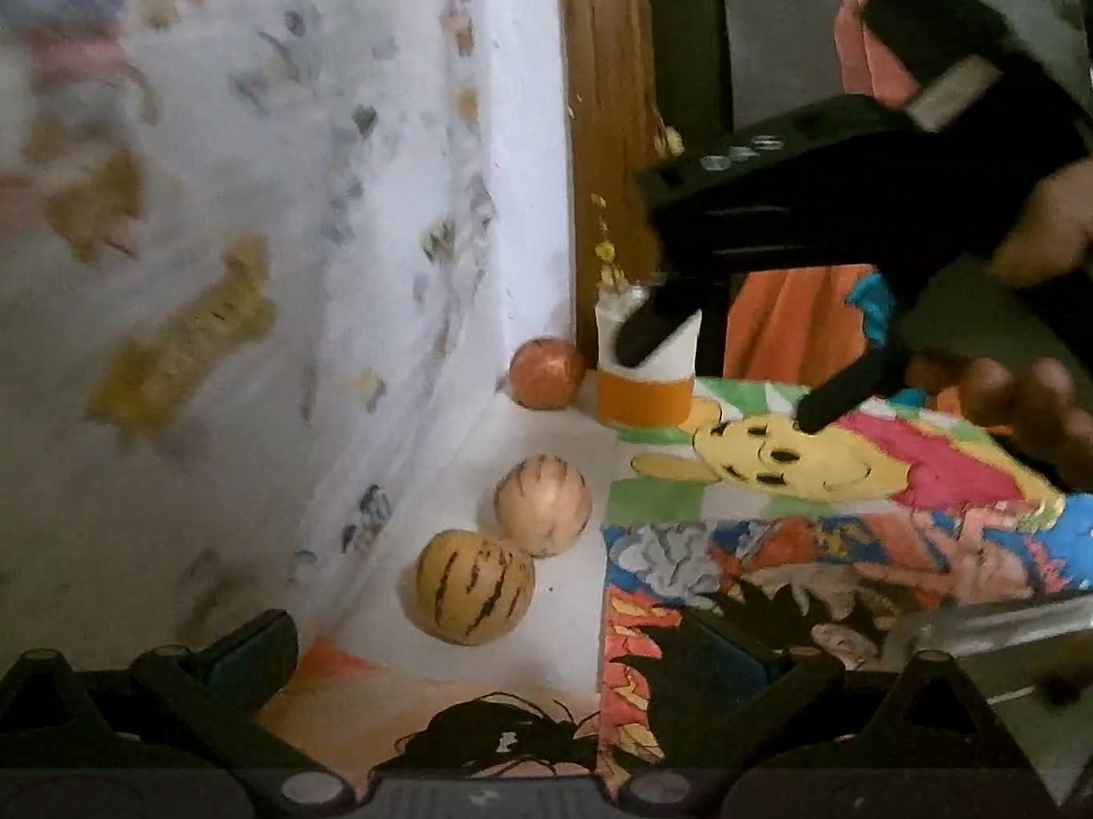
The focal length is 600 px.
Relative to the round brown fruit seen at (545, 374), is the striped pepino melon seen at (473, 583) farther from or closer to the camera? -> Closer.
To reach the striped pepino melon seen at (473, 583) in this image, which way should the round brown fruit seen at (545, 374) go vertically? -> Down.
Is the striped pepino melon seen at (473, 583) less than 0.02 metres wide? Return a boolean. -> False
Suppose the fingers open to 0.1 metres. Is the round brown fruit seen at (545, 374) narrow enough to slip between them? Return a boolean. -> True
